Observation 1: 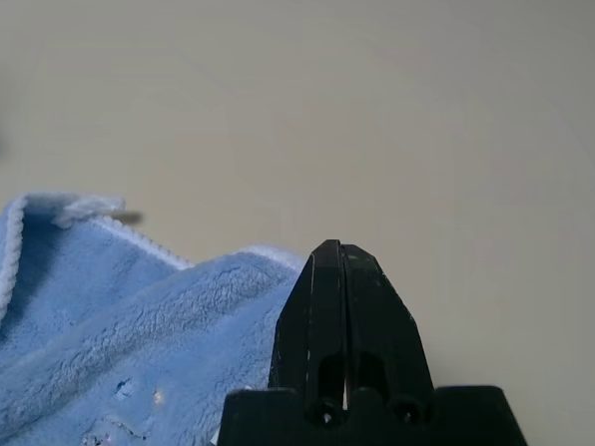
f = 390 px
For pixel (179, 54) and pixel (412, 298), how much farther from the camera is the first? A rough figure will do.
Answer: 0.13 meters
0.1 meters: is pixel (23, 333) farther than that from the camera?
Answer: Yes
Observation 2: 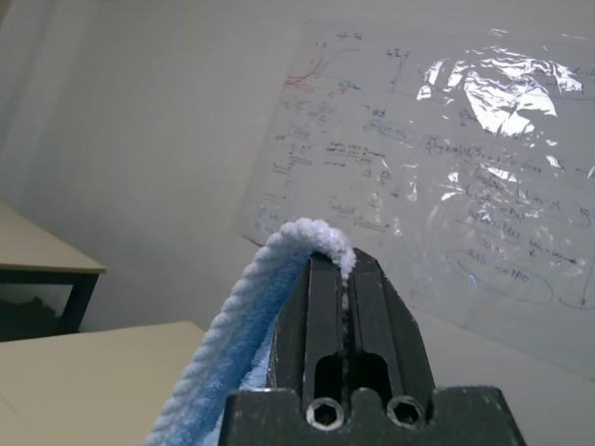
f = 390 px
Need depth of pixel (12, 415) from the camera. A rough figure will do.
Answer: 0.55 meters
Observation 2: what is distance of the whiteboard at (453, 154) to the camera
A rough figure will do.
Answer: 1.11 meters
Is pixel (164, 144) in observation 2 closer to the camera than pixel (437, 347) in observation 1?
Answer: No
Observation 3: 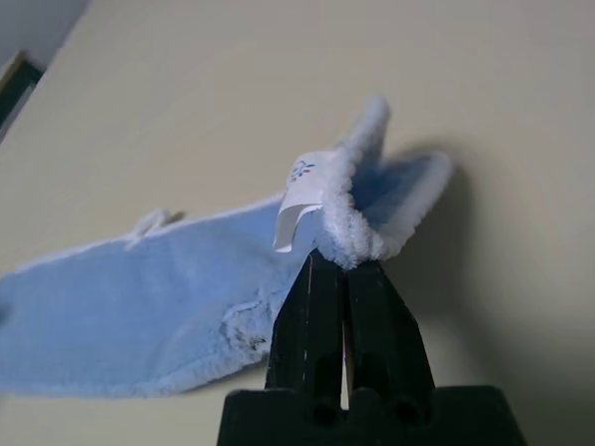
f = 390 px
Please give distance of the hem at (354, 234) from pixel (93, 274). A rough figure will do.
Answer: 0.25 meters
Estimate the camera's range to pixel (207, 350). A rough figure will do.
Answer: 0.19 meters
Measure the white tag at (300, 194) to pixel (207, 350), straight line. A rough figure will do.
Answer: 0.10 meters
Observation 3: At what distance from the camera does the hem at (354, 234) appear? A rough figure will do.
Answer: 0.11 meters
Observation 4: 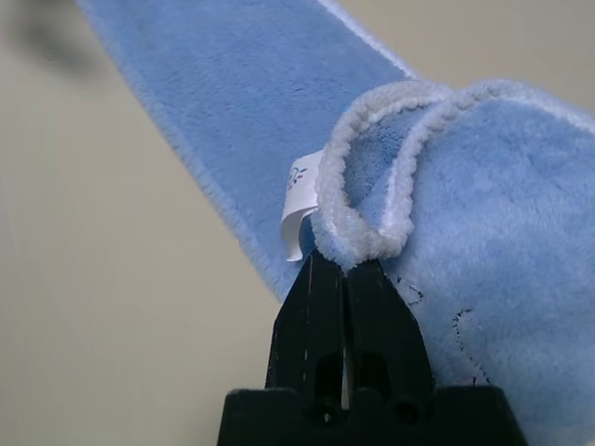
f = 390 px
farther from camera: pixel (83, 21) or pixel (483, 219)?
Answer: Pixel (83, 21)
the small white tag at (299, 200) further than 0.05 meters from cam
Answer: Yes
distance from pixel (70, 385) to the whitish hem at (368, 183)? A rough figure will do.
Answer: 0.13 meters
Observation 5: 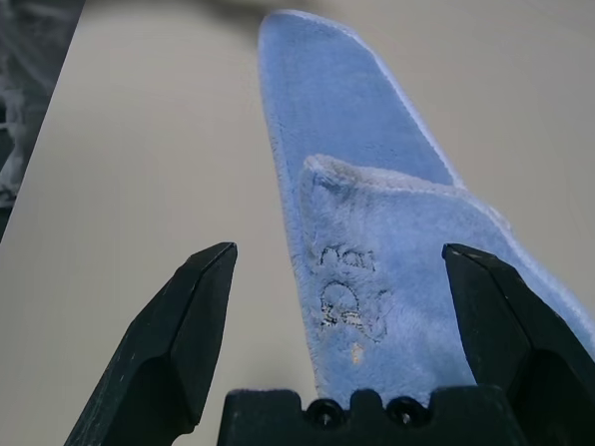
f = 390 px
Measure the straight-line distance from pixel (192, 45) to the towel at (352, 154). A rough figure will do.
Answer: 0.19 meters
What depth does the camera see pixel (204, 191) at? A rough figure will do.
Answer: 0.23 meters
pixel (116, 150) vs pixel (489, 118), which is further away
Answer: Pixel (489, 118)
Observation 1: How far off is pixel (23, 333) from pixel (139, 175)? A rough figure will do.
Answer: 0.10 meters
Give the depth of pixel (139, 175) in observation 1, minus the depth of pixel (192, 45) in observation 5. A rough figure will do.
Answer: -0.11 meters
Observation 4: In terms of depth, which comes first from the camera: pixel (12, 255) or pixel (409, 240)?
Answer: Pixel (409, 240)
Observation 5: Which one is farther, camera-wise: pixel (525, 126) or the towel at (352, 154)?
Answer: Pixel (525, 126)
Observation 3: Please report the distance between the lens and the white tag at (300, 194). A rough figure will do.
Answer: 0.14 meters
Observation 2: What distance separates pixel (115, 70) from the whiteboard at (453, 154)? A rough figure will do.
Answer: 1.48 meters
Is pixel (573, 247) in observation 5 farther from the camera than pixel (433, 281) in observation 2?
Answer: No
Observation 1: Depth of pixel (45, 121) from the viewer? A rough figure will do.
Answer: 0.26 meters
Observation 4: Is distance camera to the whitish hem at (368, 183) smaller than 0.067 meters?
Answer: No
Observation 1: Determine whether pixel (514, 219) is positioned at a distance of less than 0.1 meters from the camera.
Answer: No
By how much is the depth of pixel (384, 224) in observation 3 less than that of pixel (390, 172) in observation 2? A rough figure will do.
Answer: 1.04 meters
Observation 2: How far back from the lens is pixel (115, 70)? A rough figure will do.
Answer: 1.73 meters
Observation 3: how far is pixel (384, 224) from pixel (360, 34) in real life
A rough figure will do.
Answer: 0.23 meters
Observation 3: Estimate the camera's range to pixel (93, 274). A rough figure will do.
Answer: 0.29 meters
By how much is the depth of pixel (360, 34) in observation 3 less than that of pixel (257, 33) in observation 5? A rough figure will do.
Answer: 0.07 meters
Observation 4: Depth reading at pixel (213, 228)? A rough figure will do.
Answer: 0.17 meters
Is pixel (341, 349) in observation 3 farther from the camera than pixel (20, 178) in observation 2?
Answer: No
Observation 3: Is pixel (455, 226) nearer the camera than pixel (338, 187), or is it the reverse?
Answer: Pixel (338, 187)
